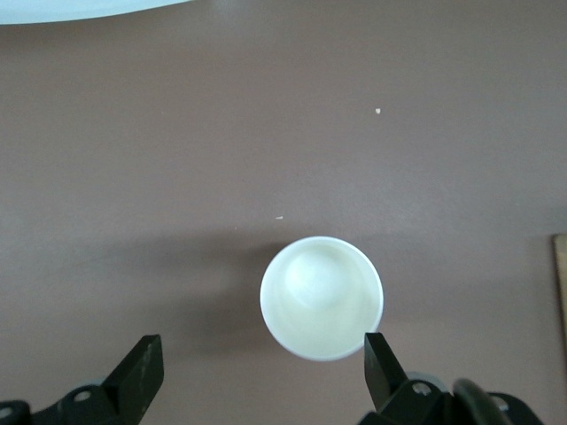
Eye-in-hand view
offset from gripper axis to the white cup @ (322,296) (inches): right 2, down 1
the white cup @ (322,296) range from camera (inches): 11
